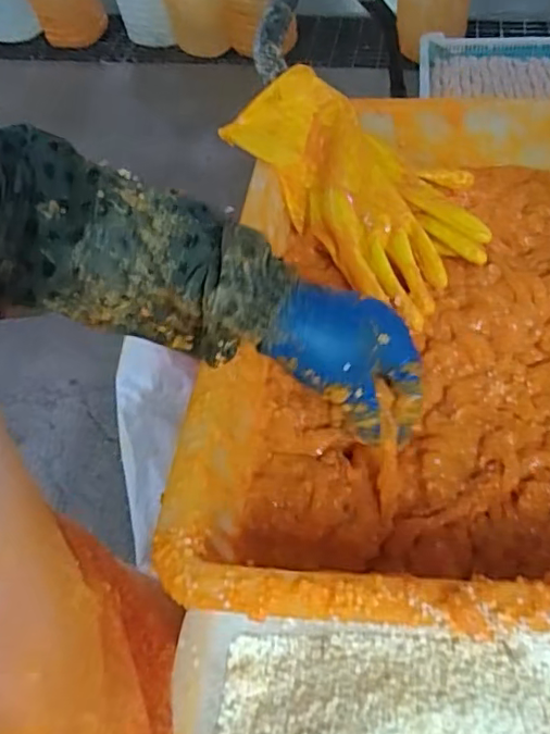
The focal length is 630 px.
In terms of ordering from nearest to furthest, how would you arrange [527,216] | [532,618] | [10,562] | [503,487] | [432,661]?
[10,562] < [532,618] < [432,661] < [503,487] < [527,216]

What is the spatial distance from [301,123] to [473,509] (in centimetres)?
44.0

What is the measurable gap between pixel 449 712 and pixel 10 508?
266 millimetres

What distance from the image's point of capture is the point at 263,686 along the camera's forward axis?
1.421ft

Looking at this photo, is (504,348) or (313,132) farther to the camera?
(313,132)

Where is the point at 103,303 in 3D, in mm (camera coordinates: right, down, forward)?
(-102, -44, 401)

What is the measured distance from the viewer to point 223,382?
1.545 feet

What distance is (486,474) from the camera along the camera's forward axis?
1.674ft

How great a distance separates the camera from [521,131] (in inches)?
26.62

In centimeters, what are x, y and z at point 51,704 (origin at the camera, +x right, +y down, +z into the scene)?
(-7.3, 11.0, 25.5)

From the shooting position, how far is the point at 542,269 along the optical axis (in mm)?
595

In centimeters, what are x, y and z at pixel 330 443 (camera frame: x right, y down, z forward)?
(5.1, 5.7, 54.4)

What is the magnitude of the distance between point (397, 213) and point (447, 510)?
28.2 cm

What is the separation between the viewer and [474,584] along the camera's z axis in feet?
1.205

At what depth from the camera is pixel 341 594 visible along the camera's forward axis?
0.378m

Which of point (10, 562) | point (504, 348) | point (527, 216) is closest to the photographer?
point (10, 562)

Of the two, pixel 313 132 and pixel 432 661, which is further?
pixel 313 132

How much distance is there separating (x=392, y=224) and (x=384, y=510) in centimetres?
26.6

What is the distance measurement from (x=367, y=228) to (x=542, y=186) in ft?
0.804

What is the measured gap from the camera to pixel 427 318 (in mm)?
577

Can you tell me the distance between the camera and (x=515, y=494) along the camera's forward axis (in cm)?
50.3

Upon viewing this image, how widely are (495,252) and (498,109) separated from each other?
0.198 m

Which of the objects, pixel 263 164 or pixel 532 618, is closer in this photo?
pixel 532 618
